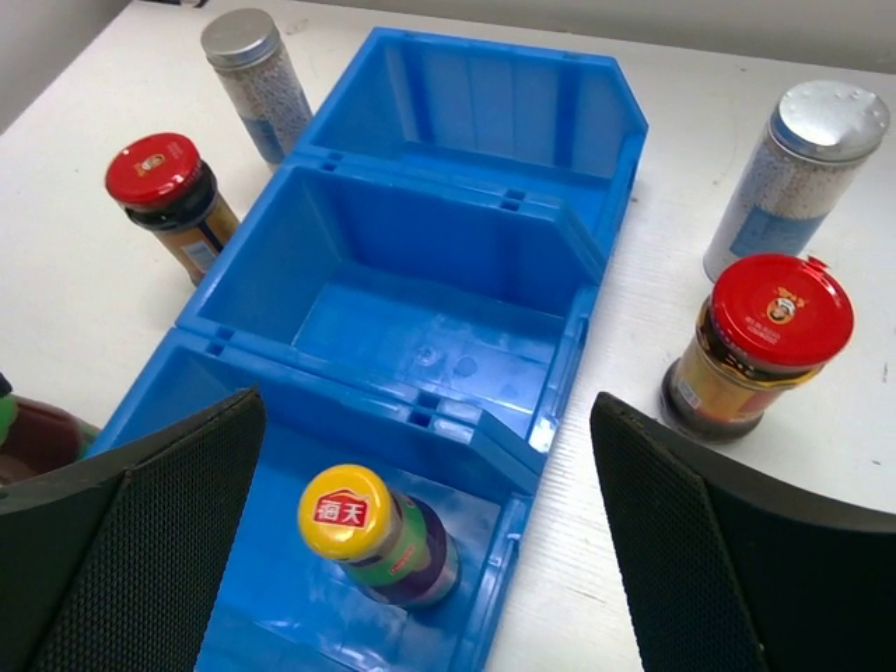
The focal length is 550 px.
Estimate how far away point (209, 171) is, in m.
0.394
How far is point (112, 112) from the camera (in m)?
0.626
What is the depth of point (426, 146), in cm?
53.5
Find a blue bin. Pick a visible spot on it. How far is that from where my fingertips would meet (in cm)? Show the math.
Where the fingertips would meet: pixel (425, 405), depth ≈ 14.9 cm
Blue bin: pixel (420, 227), depth ≈ 39.8 cm
Forward = object depth - fingertip depth = 39.8 - 14.9 = 24.9 cm
Right of the fingertips ≈ -1.4 cm
Down from the fingertips ≈ -10.1 cm
Straight-line distance = √(forward² + right² + down²) = √(24.9² + (-1.4)² + (-10.1)²) = 26.9 cm
